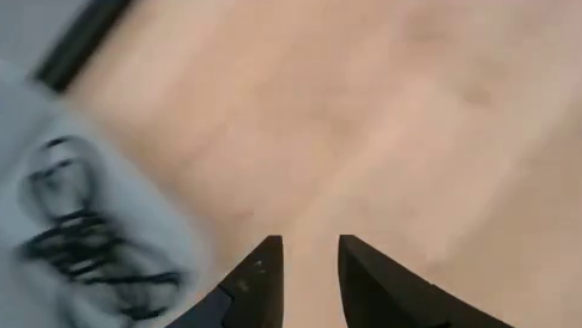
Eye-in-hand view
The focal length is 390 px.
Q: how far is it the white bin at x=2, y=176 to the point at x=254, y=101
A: It comes to 20.8 centimetres.
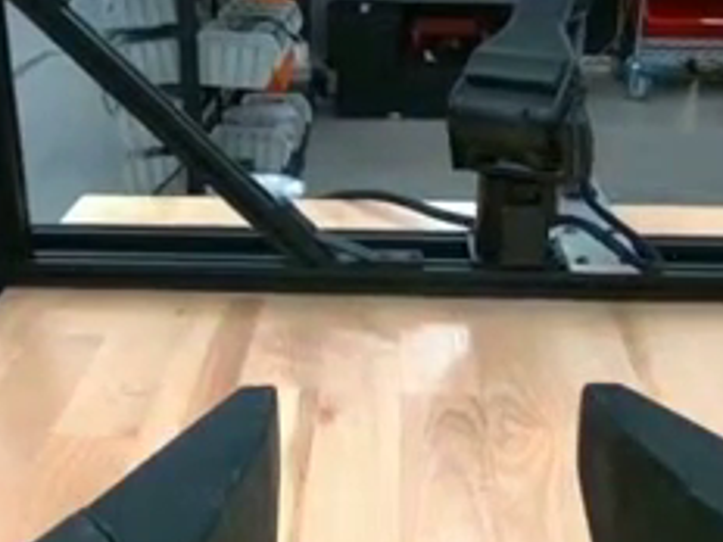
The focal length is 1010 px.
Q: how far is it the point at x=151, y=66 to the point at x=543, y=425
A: It comes to 218.4 centimetres.
